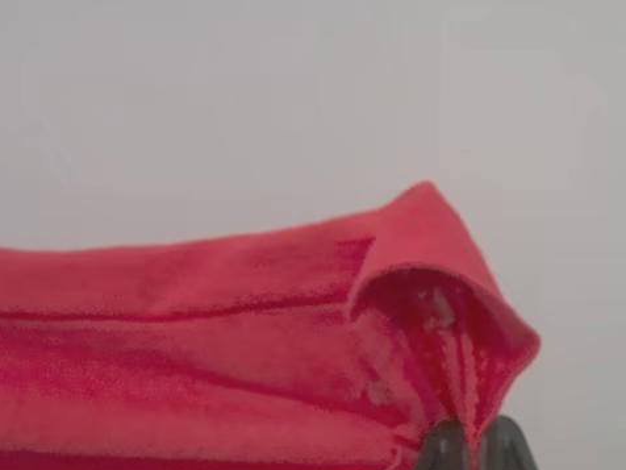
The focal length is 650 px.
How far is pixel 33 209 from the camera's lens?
1.103 ft

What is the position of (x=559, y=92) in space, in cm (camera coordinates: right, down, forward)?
(11.2, -6.6, 29.6)

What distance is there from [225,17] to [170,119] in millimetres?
50

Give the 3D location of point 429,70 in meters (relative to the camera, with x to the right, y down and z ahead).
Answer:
(0.052, -0.074, 0.302)

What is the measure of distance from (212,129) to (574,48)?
16.7 centimetres

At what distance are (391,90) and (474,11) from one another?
1.95 inches

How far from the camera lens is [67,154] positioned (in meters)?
0.327

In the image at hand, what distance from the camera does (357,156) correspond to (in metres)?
0.314

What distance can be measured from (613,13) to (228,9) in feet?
0.554

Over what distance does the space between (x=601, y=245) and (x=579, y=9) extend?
110 millimetres

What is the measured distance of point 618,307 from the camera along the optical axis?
0.320m

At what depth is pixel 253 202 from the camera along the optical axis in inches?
12.82

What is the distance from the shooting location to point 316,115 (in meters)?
0.312

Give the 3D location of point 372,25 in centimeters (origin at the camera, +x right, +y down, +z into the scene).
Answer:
(2.7, -9.1, 30.0)

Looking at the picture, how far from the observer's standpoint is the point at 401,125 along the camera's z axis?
0.309 m

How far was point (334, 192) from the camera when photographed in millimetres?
320

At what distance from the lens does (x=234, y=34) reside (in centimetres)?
30.9

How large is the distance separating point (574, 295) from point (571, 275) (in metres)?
0.011
